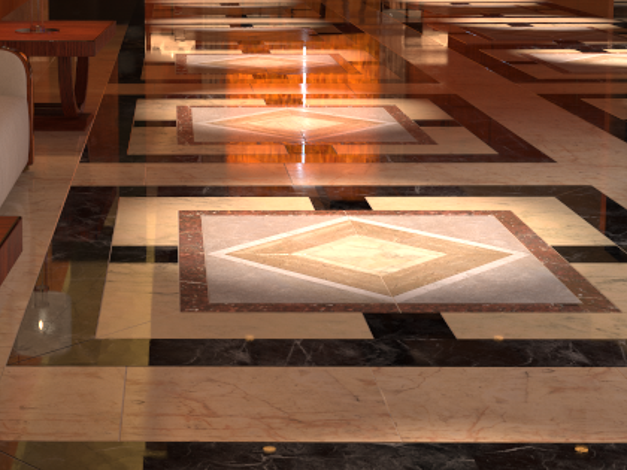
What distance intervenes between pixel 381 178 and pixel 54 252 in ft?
6.15

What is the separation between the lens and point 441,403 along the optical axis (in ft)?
11.3

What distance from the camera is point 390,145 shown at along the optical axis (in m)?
6.88

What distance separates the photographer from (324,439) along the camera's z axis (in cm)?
319

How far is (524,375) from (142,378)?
101 centimetres

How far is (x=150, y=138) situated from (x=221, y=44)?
4.71m

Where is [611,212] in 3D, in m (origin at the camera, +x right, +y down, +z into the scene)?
(1.19, -0.10, 5.53)

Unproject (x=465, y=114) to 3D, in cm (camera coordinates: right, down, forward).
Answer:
(89, -72, 791)

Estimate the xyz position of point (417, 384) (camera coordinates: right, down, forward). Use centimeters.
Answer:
(26, 38, 357)

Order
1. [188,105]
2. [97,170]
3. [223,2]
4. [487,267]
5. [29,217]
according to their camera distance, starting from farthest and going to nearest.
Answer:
[223,2], [188,105], [97,170], [29,217], [487,267]

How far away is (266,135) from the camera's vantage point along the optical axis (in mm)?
7121

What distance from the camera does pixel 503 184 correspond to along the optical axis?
19.7 ft

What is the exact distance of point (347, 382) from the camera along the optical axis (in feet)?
11.7

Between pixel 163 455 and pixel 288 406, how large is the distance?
429 millimetres

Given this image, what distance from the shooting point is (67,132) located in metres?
7.11

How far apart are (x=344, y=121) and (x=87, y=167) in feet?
6.26

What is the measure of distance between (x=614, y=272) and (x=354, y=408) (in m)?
1.59

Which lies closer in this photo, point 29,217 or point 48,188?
point 29,217

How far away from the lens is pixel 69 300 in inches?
164

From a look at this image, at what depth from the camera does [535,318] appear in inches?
163

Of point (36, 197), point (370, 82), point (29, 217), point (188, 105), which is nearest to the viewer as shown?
point (29, 217)

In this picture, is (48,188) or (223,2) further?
(223,2)

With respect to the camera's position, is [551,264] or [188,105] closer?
[551,264]
